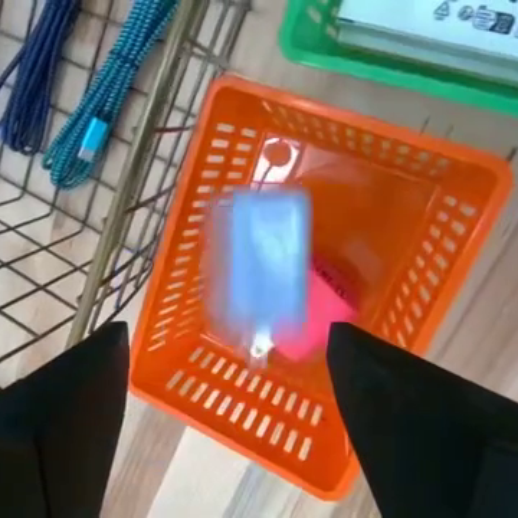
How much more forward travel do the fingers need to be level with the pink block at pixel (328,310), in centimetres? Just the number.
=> 11.0
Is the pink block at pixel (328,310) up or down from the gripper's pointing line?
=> down
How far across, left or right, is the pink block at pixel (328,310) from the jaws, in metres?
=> 0.057 right
